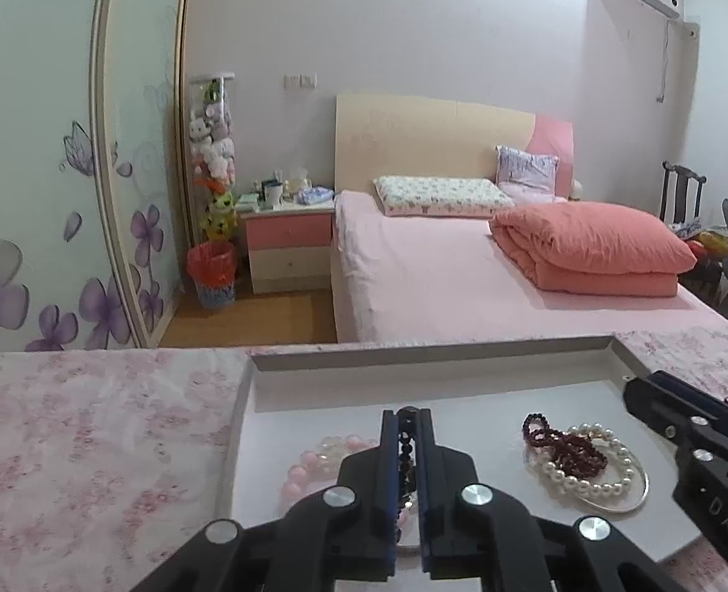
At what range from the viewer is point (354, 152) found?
6.624 ft

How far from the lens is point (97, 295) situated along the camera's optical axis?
1160mm

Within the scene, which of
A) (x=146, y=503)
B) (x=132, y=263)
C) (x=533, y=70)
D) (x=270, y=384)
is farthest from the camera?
(x=533, y=70)

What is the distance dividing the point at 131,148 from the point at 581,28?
2706 millimetres

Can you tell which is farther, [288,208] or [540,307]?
[288,208]

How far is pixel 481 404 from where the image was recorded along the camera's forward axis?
277 mm

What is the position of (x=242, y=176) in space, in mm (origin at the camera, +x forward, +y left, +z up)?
(2062, 713, 699)

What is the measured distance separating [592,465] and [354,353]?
19.5 centimetres

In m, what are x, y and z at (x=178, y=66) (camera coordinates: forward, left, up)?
(1.655, 1.066, 1.289)

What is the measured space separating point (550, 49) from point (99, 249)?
2642mm

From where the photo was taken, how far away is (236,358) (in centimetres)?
33.1

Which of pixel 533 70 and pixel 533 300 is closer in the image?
pixel 533 300

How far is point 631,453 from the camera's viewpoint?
212mm

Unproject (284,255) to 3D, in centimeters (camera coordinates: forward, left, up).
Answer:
(194.5, 41.3, 21.3)

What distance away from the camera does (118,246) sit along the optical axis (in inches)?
50.28

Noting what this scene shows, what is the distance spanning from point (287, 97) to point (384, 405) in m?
2.066

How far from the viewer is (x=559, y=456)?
216mm

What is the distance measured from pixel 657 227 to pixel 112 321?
213.7 cm

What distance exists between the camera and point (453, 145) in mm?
2050

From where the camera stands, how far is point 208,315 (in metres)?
1.849

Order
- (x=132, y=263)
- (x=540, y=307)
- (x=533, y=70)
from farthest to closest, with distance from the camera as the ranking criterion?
(x=533, y=70)
(x=132, y=263)
(x=540, y=307)

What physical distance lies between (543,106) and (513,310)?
1754 millimetres

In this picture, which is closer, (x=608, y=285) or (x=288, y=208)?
(x=608, y=285)
